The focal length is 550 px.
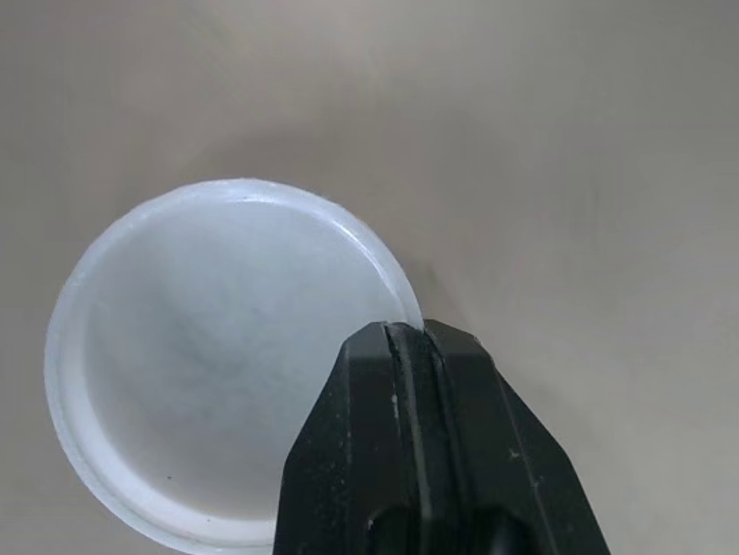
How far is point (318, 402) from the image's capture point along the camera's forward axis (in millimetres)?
70

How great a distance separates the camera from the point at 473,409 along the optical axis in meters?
0.066

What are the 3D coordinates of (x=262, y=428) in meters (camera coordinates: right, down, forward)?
(-0.021, 0.030, 0.108)

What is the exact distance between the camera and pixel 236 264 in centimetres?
10.5

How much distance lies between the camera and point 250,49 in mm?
162

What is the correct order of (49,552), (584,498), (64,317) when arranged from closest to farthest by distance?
(584,498)
(64,317)
(49,552)

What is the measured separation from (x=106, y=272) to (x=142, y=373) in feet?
0.068

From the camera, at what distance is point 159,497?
0.097 metres

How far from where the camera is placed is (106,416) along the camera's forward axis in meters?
0.099

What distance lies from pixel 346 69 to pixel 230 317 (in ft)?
0.303

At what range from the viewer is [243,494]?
0.102 m

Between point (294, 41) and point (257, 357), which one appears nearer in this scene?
point (257, 357)

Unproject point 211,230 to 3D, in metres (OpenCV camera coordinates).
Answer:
(-0.030, -0.009, 0.102)

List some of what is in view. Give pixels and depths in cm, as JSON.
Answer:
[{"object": "white lid", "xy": [190, 385], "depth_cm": 10.7}]

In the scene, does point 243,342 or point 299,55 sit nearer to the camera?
point 243,342

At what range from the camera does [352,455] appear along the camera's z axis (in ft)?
0.198

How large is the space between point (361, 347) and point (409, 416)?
1.3cm

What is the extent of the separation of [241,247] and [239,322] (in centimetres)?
1.6
